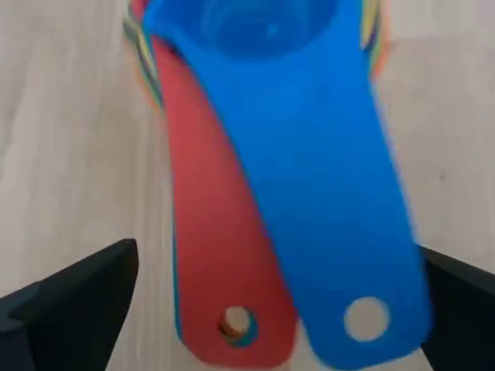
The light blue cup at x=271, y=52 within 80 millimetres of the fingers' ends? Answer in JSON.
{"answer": true}

